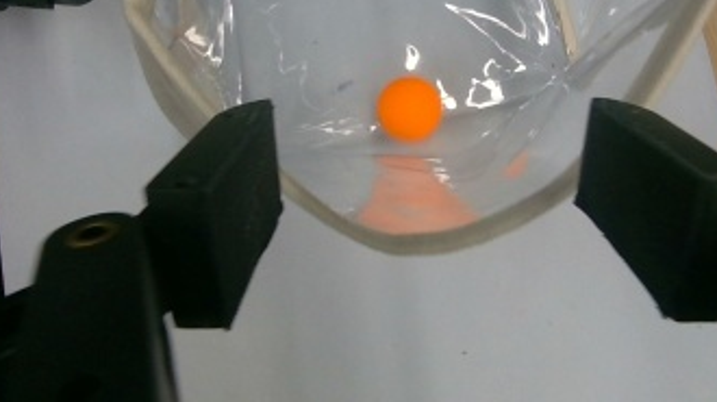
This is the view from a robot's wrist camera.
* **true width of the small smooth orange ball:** 3.8 cm
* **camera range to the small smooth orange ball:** 29.0 cm
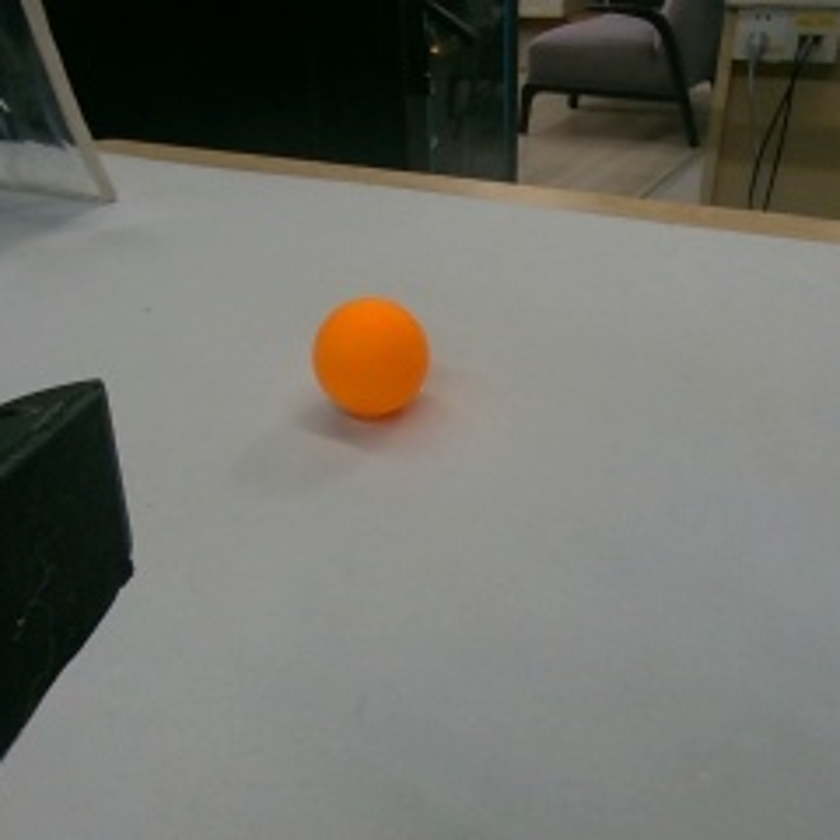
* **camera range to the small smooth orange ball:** 25.0 cm
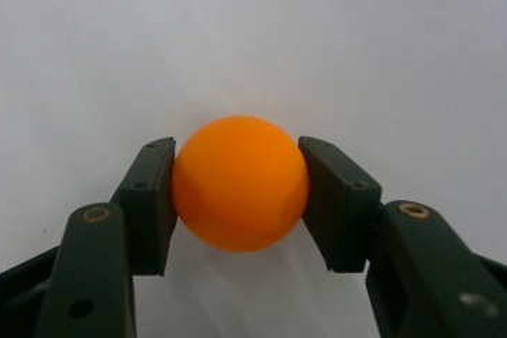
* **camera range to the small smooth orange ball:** 8.5 cm
